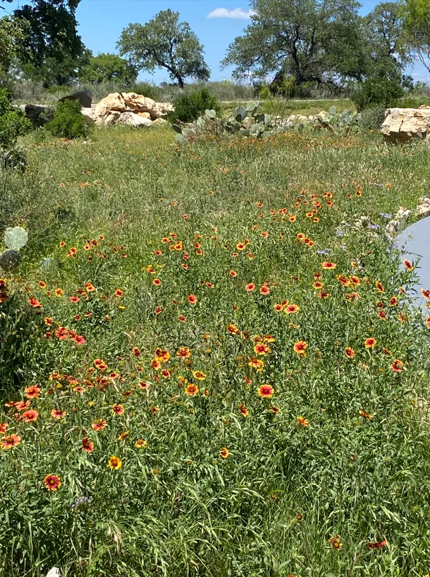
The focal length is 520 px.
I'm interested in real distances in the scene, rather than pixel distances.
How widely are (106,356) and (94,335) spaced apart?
272 mm

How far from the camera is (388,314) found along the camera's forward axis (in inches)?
141

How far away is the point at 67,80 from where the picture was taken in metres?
45.6

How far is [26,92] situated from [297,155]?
26.5 m

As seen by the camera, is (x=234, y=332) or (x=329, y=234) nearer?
(x=234, y=332)

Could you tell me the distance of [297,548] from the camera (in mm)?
2051

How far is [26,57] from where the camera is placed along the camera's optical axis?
20.5 meters

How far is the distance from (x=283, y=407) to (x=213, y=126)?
1005 centimetres

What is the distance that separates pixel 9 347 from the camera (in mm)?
3330

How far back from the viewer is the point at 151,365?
286cm

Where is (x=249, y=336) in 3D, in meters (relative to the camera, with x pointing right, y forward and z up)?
(0.22, 3.31, -0.30)

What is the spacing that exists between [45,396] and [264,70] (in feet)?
123

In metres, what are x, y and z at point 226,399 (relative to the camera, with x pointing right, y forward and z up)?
(0.06, 2.86, -0.61)

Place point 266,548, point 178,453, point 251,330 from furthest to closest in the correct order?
point 251,330 > point 178,453 > point 266,548

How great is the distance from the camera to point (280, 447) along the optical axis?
2.51 meters

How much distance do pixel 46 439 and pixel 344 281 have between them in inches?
82.3

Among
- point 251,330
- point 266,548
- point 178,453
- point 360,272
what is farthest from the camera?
point 360,272

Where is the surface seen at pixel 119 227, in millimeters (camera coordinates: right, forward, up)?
(-1086, 5984, 696)

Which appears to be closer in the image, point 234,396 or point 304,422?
point 304,422

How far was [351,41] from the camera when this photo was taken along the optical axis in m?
35.6

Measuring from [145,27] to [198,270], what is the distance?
46.9 m

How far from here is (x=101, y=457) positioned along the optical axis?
221 centimetres

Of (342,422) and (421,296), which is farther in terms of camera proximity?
(421,296)
